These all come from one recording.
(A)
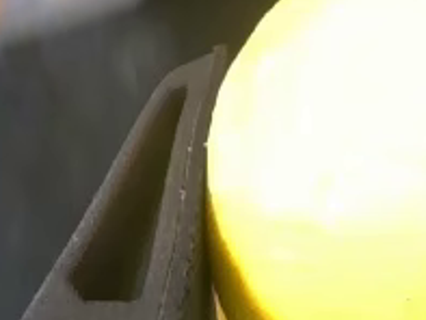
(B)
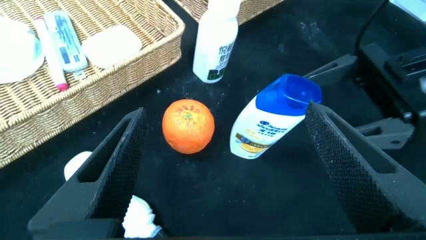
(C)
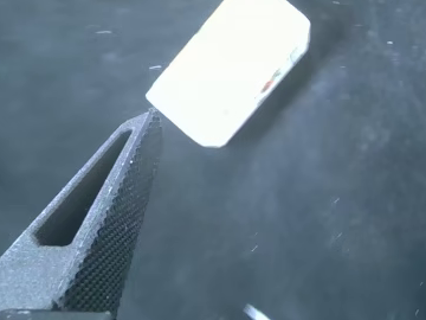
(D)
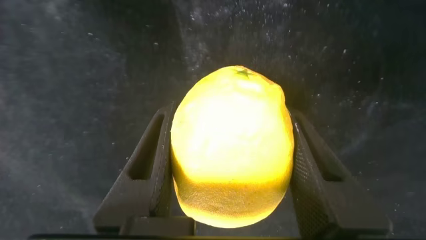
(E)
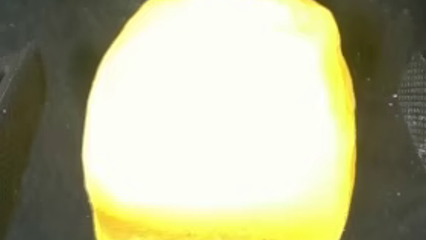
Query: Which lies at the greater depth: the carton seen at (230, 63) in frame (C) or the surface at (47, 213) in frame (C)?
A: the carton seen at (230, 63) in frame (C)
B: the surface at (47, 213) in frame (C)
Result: A
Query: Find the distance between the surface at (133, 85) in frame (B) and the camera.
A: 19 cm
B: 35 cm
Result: B
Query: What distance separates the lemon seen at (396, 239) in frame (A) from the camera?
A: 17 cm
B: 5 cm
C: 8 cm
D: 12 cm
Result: C
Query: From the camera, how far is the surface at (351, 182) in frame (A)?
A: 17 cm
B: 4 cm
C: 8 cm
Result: C
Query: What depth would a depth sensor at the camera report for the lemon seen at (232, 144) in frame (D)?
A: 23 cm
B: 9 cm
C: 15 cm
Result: B
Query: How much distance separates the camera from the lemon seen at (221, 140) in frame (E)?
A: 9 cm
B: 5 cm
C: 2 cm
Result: A
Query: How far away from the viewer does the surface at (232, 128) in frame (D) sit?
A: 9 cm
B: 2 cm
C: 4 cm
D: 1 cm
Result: A
